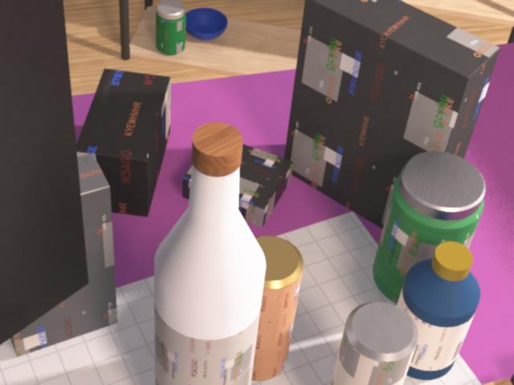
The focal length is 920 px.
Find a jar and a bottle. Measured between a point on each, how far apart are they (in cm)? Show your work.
Jar: at (426, 215), depth: about 75.7 cm
Bottle: at (440, 308), depth: about 72.6 cm
Offset across the image: about 7.3 cm
Depth offset = 75.7 - 72.6 = 3.1 cm
Straight-line distance = sqrt(offset across the image^2 + depth offset^2) = sqrt(7.3^2 + 3.1^2) = 7.9 cm
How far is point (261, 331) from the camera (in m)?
0.72
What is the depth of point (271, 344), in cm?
73.8
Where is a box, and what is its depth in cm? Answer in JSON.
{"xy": [128, 135], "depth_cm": 86.4}
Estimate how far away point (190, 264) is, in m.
0.59
